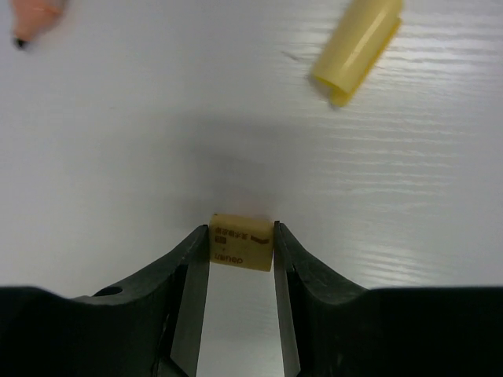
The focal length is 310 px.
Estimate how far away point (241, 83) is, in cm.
14.9
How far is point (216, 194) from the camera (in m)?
0.165
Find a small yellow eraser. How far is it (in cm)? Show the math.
Location: (242, 243)
Endpoints: (237, 267), (243, 216)
Apparent size = sqrt((243 - 237)**2 + (267 - 216)**2) = 51 px
Physical size ~ 2.4 cm
Distance from the camera = focal length * physical size / apparent size = 310 * 2.4 / 51 = 14.6 cm
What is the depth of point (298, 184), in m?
0.158
